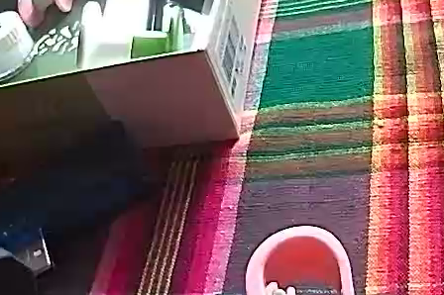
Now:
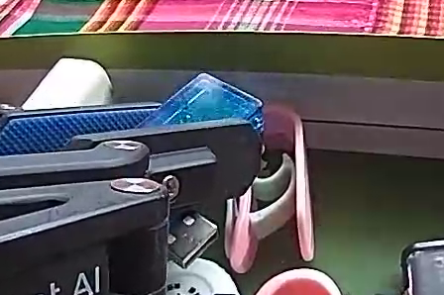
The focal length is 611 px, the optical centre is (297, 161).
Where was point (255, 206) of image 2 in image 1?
out of view
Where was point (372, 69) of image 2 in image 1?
out of view
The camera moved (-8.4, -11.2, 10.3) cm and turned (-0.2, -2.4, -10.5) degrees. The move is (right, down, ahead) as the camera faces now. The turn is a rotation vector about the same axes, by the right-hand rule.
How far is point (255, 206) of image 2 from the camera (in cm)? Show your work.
Match in image 1: out of view, so can't triangulate
Depth by eye ≈ 16.0 cm
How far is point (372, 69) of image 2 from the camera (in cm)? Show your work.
Match in image 1: out of view, so can't triangulate
Depth by eye ≈ 17.3 cm
